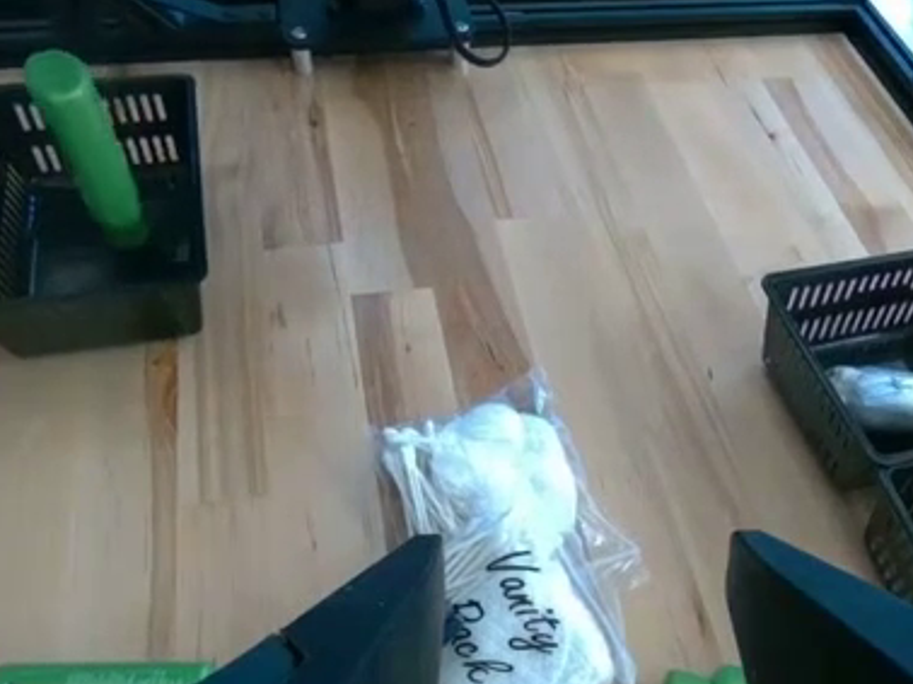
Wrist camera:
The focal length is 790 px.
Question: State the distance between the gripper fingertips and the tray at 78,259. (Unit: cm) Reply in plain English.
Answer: The distance from the fingertips to the tray at 78,259 is 40.4 cm.

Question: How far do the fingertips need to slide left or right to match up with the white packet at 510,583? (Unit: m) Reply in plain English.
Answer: The arm's lateral step to align the jaws with the white packet at 510,583 is 0.016 m to the left.

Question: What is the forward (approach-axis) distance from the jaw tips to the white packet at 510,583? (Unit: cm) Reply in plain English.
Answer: Looking down the gripper's axis, the fingertips are behind the white packet at 510,583 by 16.4 cm.

